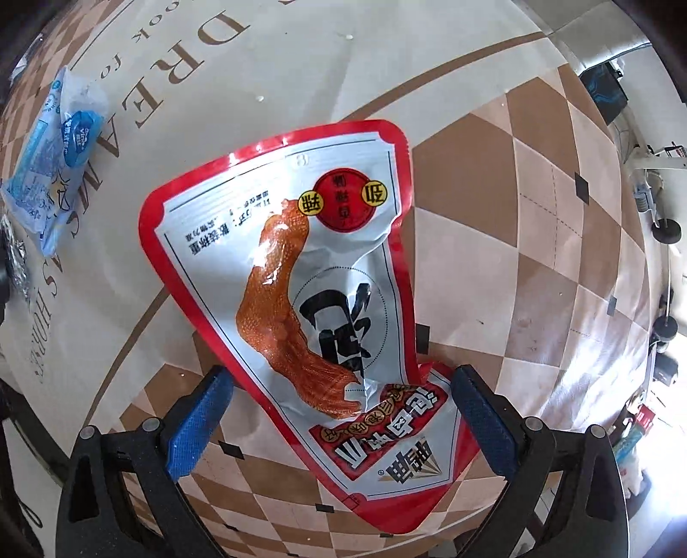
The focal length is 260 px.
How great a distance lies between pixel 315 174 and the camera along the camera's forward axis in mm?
78

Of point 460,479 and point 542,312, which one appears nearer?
point 542,312

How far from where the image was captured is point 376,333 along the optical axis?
9.7 cm

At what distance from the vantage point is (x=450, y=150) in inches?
3.52

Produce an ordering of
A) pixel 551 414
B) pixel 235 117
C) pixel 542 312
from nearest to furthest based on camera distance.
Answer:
pixel 235 117, pixel 542 312, pixel 551 414

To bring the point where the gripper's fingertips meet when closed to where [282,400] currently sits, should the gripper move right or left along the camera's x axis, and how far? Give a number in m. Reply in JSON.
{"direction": "left", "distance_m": 0.026}

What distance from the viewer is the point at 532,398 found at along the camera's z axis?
12.3 centimetres

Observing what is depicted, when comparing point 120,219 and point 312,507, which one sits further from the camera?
point 312,507

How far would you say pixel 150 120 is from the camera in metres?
0.082

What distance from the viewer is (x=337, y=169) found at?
7.8 centimetres

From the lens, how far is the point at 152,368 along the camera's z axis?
0.115 meters

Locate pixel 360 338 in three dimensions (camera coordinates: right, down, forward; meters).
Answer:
(0.007, 0.017, 0.096)

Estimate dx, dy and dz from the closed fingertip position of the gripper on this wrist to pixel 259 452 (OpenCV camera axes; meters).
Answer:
(-0.050, 0.058, 0.001)

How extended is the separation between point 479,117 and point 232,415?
18.7 cm

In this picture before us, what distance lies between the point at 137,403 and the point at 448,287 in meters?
0.195

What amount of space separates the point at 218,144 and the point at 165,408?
14.7cm

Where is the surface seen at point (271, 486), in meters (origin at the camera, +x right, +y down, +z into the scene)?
(-0.048, 0.131, 0.140)

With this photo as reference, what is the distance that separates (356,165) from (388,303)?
1.95 inches

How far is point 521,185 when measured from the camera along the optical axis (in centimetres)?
9.2

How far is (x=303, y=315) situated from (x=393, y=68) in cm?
10.8

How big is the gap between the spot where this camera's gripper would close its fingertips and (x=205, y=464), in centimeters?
12.6

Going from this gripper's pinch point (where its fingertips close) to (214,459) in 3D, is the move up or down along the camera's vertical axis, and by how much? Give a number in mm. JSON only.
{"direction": "down", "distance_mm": 73}

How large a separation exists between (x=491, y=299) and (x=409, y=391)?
2.16 inches

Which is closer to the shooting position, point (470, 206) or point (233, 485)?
point (470, 206)

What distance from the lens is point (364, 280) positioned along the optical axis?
0.092m

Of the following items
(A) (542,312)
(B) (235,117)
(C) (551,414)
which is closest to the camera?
(B) (235,117)

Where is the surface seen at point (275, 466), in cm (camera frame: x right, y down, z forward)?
(-4.1, 10.6, 13.3)
